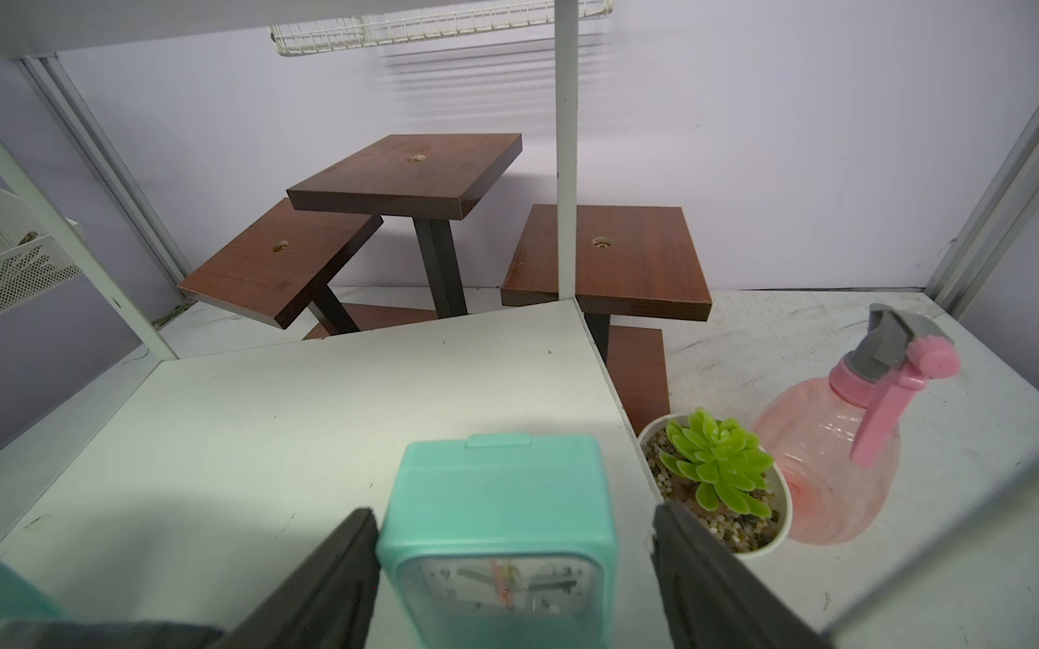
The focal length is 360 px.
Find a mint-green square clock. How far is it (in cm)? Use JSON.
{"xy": [495, 550], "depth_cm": 8.6}
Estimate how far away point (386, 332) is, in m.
0.25
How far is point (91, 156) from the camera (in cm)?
54.7
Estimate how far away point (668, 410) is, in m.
0.36
